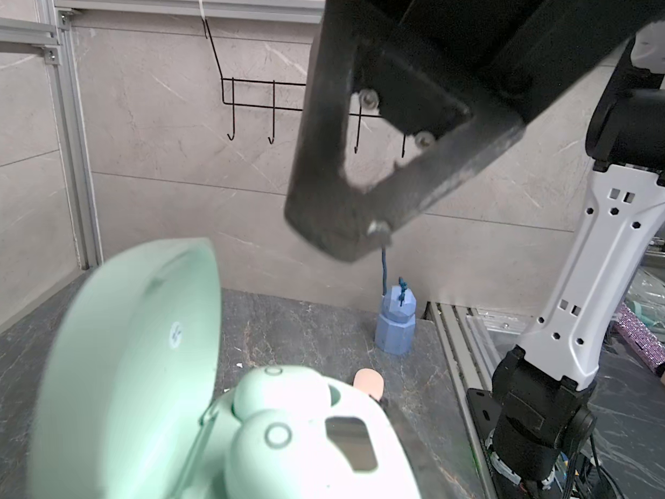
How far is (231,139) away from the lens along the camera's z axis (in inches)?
25.82

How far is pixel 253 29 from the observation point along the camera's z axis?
577mm

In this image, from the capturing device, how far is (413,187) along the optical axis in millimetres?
78

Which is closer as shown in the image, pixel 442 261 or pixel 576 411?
pixel 576 411

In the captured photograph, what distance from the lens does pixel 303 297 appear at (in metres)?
0.782

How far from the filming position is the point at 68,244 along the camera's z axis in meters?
0.701

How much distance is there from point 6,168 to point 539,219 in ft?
3.021

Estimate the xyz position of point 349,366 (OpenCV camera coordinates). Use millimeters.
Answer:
(24, 167, 581)

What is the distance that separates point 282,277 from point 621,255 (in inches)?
22.05

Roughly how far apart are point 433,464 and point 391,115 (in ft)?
0.276

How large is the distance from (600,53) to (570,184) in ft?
2.194

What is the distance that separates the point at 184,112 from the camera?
2.102 feet

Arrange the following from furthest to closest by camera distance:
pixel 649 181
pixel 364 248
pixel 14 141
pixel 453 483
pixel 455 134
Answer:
pixel 14 141 → pixel 453 483 → pixel 649 181 → pixel 455 134 → pixel 364 248

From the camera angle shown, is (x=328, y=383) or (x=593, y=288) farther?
(x=593, y=288)

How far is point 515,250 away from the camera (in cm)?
71.4

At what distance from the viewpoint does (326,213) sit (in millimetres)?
67

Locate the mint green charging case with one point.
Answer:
[393, 481]

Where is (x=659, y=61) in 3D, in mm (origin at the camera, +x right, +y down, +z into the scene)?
(254, -138, 297)
